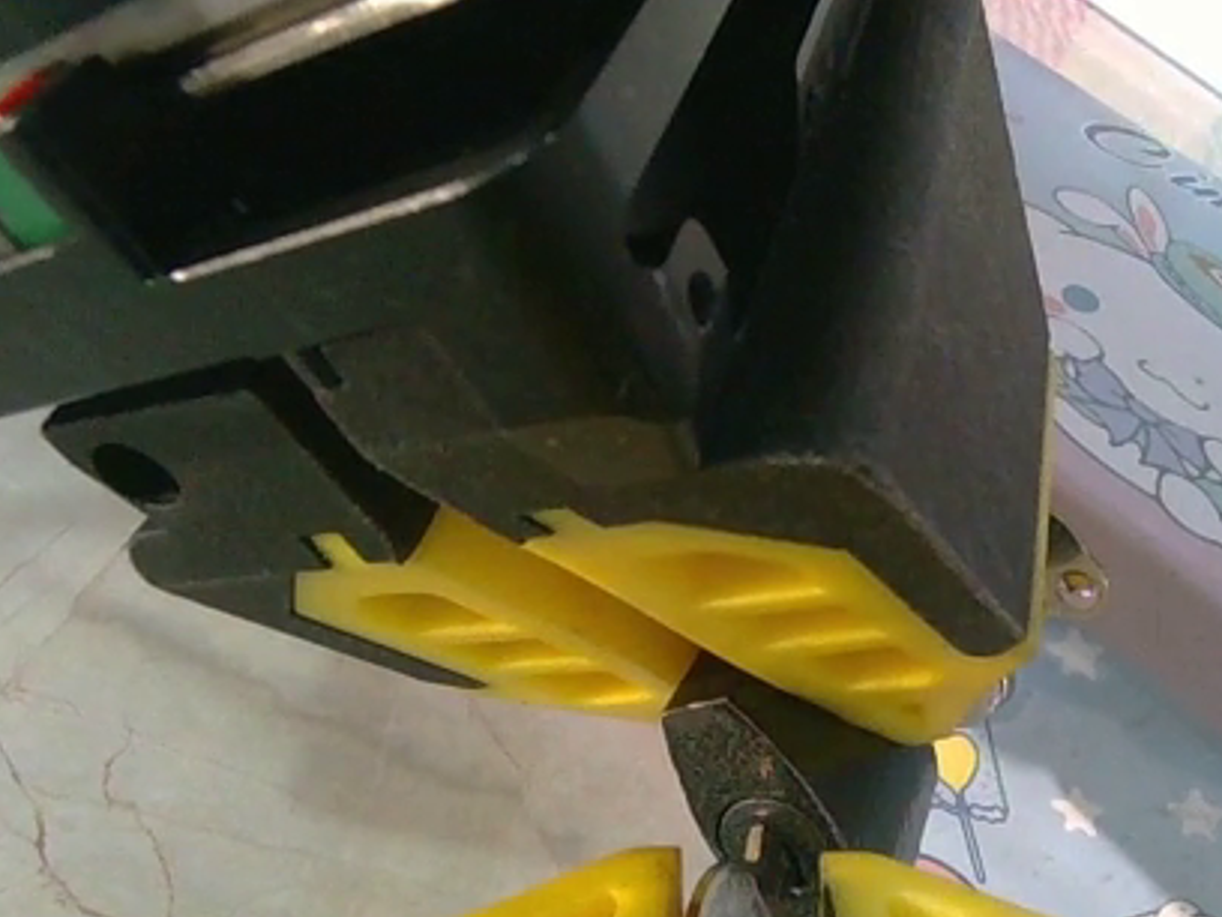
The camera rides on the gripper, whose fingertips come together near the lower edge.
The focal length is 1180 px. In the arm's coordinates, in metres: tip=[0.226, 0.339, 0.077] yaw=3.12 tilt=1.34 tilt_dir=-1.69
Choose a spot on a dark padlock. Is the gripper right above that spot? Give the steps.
Dark padlock: pixel (807, 750)
Spot straight below the gripper: (756, 912)
Gap right in the image ≈ 0.004 m
Gap up in the image ≈ 0.015 m
Image right, in the arm's axes = (cos(yaw), sin(yaw)) = (cos(3.12), sin(3.12)) = (-1.000, 0.022)
Image up, in the arm's axes = (-sin(yaw), cos(yaw)) = (-0.022, -1.000)
Move = gap right * image right + gap up * image up = 0.004 * (-1.000, 0.022) + 0.015 * (-0.022, -1.000) = (-0.004, -0.015) m
Goal = tip + move = (0.226, 0.339) + (-0.004, -0.015) = (0.222, 0.324) m
Length of the move = sqrt((-0.004)^2 + (-0.015)^2) = 0.016 m
Lined up (within 0.02 m)? 0.016 < 0.02, so yes
